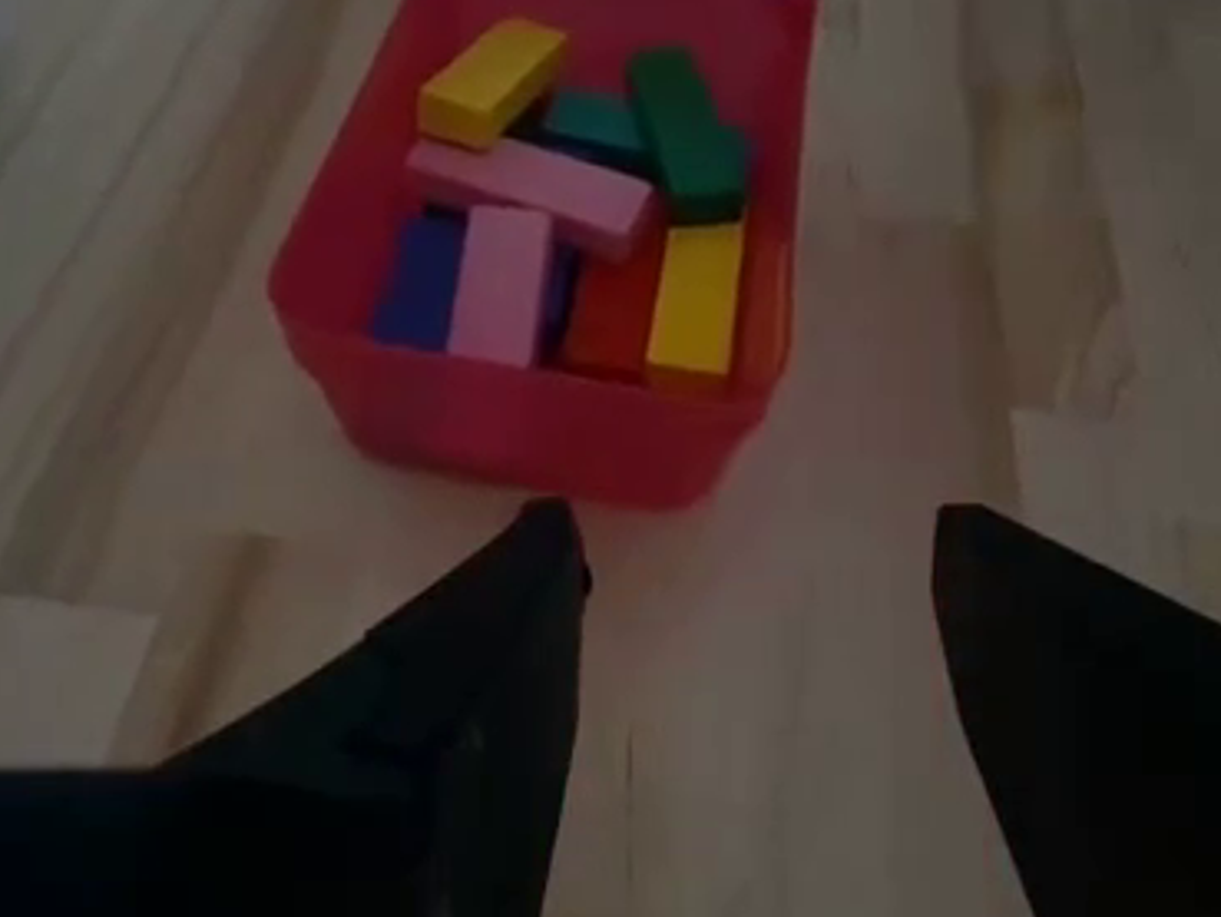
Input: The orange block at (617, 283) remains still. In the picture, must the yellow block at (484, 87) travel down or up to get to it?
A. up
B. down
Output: B
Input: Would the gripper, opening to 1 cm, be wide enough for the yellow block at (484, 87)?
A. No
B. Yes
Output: A
